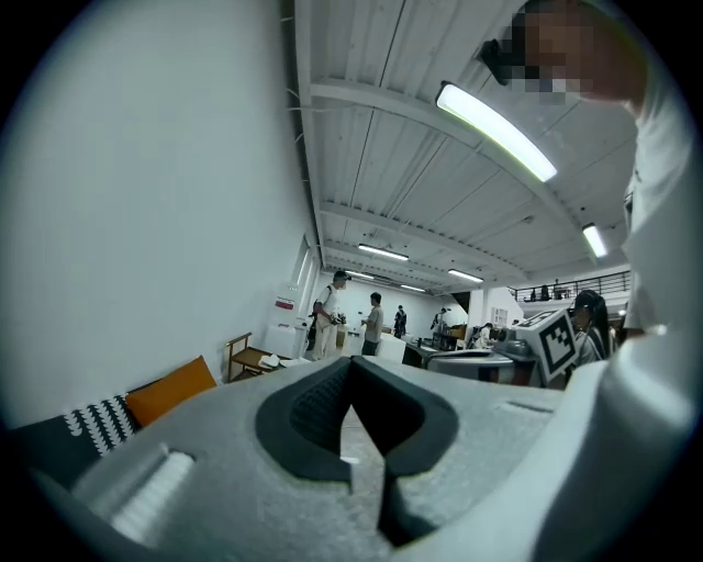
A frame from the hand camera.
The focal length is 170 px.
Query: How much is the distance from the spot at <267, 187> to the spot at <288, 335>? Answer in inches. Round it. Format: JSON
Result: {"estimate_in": 56}
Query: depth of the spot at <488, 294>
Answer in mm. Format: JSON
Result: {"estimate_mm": 4316}
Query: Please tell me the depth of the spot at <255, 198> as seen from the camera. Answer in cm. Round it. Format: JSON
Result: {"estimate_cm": 112}
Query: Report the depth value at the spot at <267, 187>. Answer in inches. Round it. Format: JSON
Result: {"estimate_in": 49}
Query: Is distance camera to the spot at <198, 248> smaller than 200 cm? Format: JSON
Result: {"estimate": true}
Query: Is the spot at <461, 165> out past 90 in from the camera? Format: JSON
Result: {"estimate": false}
